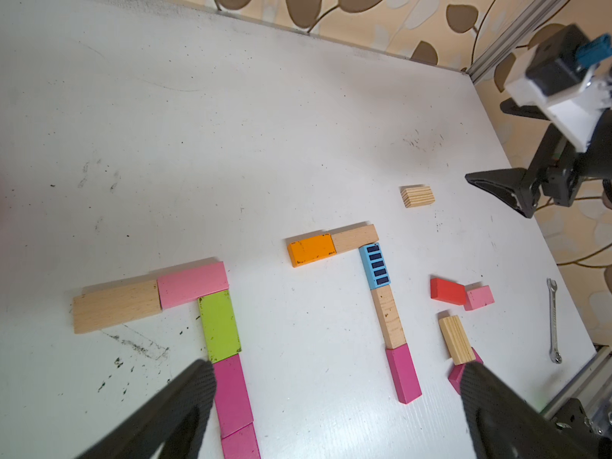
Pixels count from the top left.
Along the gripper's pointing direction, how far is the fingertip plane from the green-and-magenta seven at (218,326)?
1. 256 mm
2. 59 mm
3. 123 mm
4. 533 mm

3

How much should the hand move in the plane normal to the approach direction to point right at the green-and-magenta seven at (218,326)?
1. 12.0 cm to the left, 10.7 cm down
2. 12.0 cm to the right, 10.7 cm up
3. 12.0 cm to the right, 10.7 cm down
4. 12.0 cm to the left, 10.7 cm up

1

